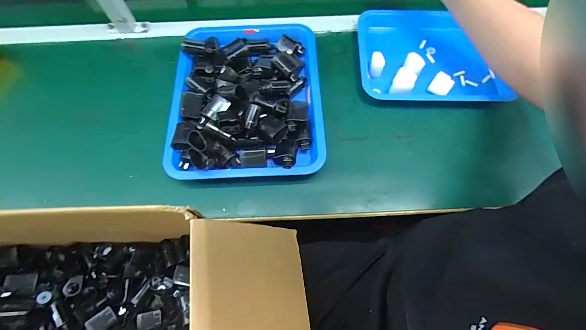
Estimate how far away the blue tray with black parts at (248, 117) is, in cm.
50.6
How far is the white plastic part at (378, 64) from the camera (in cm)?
54.3
